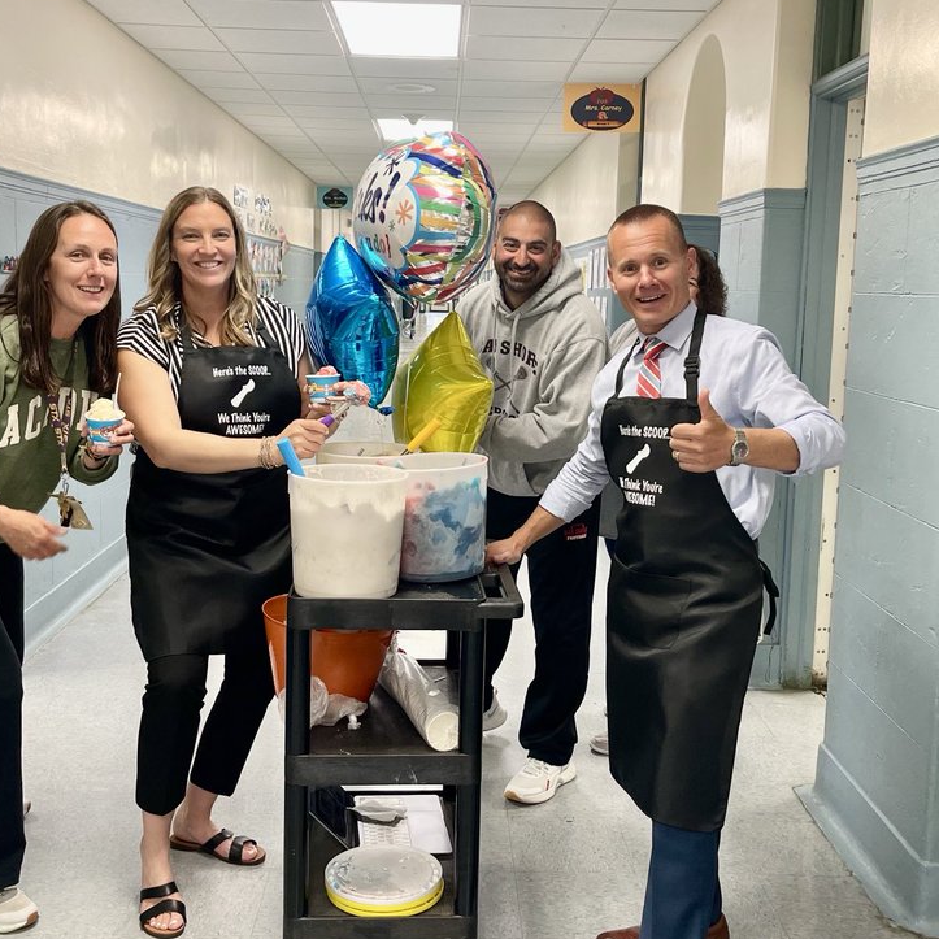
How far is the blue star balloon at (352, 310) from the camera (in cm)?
244.7
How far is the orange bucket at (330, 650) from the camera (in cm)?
226.6
